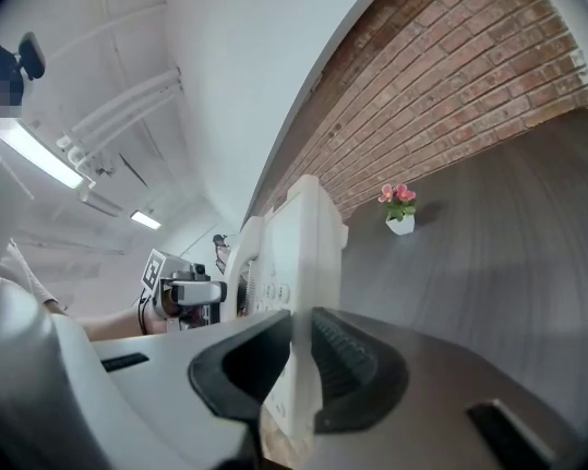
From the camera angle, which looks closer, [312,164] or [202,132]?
[312,164]

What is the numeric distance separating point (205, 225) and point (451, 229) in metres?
4.861

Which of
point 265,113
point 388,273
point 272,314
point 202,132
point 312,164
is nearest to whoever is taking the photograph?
point 272,314

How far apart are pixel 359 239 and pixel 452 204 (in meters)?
0.366

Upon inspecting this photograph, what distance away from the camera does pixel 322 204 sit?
13.2 centimetres

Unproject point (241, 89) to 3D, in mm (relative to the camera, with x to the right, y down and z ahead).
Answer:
(-319, -848, 749)

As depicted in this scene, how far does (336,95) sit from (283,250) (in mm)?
818

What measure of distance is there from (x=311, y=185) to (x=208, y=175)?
2.982 metres

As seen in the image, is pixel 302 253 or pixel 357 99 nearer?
pixel 302 253

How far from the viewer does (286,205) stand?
0.488 feet

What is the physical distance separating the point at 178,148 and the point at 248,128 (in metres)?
2.263

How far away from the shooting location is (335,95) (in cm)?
59.6

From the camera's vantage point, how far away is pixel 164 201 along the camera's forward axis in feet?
10.300

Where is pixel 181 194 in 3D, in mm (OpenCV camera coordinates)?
(-2759, -961, 3541)

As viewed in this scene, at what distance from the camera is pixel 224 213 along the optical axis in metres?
3.775

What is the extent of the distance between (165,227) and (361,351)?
520.9 cm

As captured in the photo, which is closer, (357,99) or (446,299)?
(446,299)

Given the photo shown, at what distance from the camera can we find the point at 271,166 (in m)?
1.388

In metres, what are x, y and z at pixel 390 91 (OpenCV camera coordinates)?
(0.364, -0.551, 0.440)

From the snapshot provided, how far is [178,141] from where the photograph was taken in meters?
2.158

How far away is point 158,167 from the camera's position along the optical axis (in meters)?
2.278

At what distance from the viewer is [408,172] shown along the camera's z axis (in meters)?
0.641

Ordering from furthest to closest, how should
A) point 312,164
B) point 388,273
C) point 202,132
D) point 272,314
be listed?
point 202,132
point 312,164
point 388,273
point 272,314
